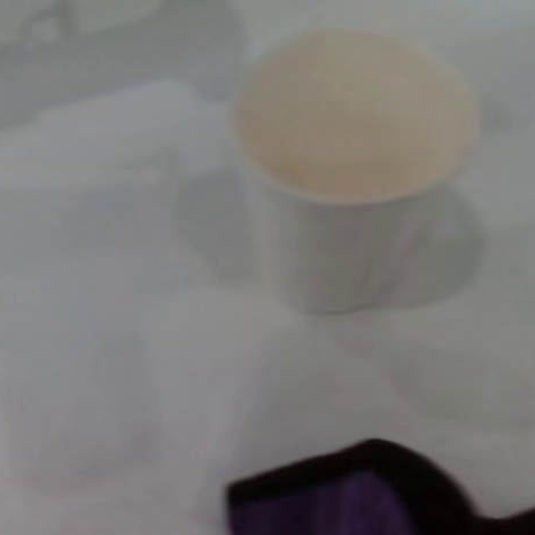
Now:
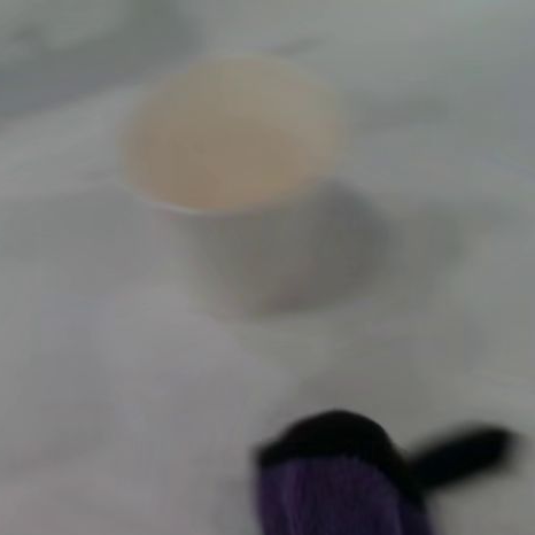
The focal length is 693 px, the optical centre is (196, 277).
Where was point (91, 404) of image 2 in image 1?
[128, 395]
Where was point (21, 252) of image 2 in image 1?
[48, 231]
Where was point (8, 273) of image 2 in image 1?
[35, 254]
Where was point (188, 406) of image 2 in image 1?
[231, 400]
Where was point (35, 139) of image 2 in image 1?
[59, 113]
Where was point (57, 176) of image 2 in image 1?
[85, 153]
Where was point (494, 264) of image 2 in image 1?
out of view
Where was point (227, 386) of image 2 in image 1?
[271, 380]
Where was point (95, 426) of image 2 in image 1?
[134, 418]
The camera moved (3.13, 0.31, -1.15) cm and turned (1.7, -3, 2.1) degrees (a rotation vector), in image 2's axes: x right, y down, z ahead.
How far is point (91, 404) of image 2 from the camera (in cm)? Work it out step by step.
In image 1: (128, 395)
Lens distortion: small
With the camera's turn undone = (128, 395) rotated by (-1.7, 3, -2.1) degrees = (169, 418)
Shift in x = 169 − 91 = 78 px
Pixels from centre = 169 − 196 = -27 px
Depth = (focal length × move right − pixels from centre × move ahead) ÷ shift = (693 × 3.13 − (-27) × (-1.15)) ÷ 78 = (2169.09 − 31.05) ÷ 78 = 2138.04 ÷ 78 = 27.4 cm
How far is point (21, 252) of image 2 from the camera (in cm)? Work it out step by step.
In image 1: (48, 231)
Lens distortion: small
With the camera's turn undone = (48, 231) rotated by (-1.7, 3, -2.1) degrees = (85, 257)
Shift in x = 85 − 21 = 64 px
Pixels from centre = 85 − 196 = -111 px
Depth = (focal length × move right − pixels from centre × move ahead) ÷ shift = (693 × 3.13 − (-111) × (-1.15)) ÷ 64 = (2169.09 − 127.65) ÷ 64 = 2041.44 ÷ 64 = 31.9 cm
